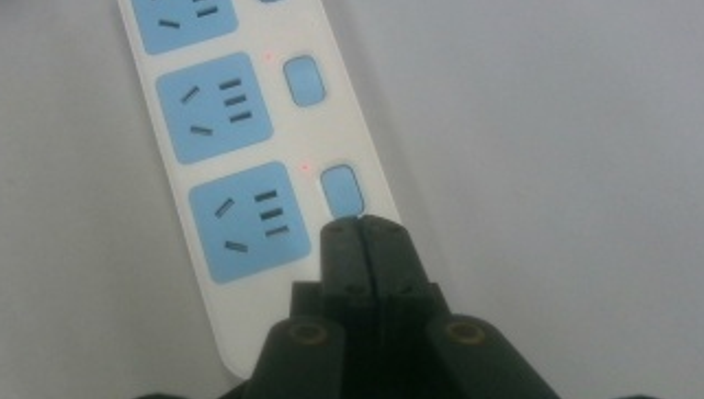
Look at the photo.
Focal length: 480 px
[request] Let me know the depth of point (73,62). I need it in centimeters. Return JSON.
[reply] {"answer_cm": 19.1}
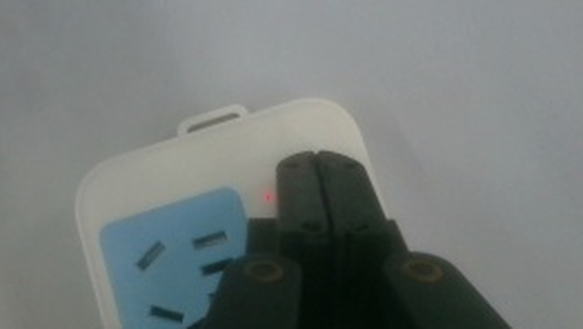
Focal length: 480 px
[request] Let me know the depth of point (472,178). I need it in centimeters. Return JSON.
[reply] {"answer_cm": 14.0}
